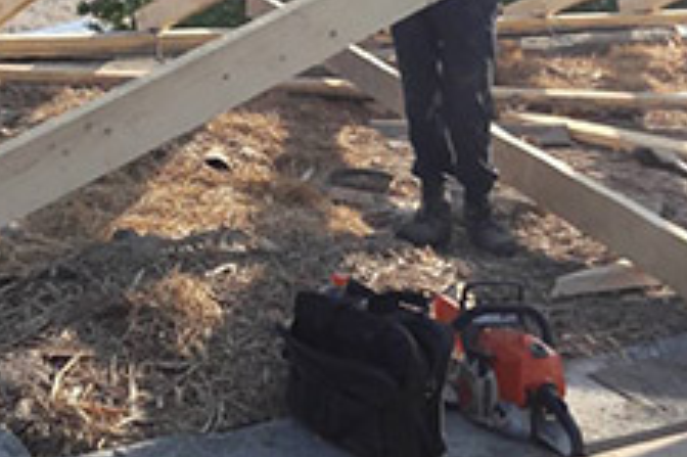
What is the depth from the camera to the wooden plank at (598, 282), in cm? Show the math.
Edge pixels: (549, 292), (658, 280)
Real span parallel to the image plane ≈ 36.5 cm
Span in pixels = √((658 − 549)² + (292 − 280)²) = 110 px
Focal length ≈ 1390 px
Distance from the camera = focal length × real span / span in pixels = 1390 × 36.5 / 110 = 461.2 cm
